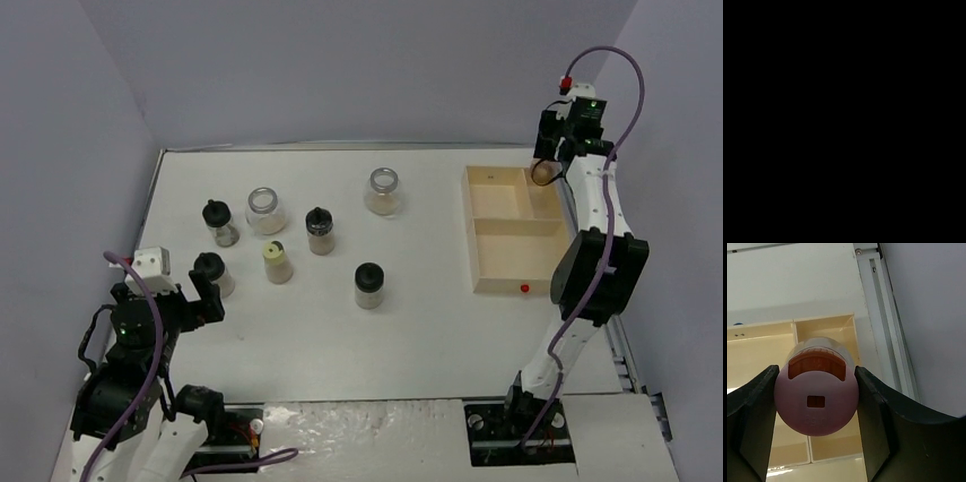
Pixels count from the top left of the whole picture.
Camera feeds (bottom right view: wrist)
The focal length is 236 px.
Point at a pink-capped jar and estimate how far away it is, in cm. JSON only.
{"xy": [816, 398], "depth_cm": 11.9}
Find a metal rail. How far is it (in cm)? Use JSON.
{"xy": [884, 314], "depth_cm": 38.5}
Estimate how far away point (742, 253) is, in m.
0.366
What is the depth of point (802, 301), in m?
0.360
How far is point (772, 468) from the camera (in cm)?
25.9
